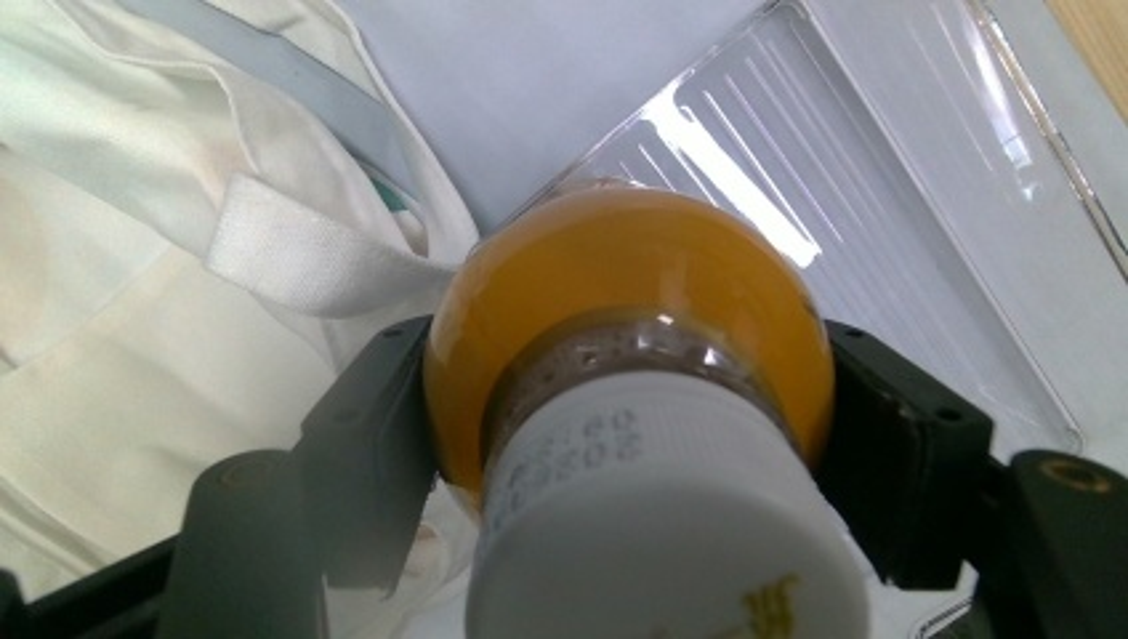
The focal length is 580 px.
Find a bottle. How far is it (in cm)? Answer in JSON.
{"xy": [629, 371], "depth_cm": 6.6}
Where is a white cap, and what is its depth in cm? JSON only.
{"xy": [663, 533], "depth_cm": 5.1}
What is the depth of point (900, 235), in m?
0.248
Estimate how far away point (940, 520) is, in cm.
7.3
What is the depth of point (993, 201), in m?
0.244
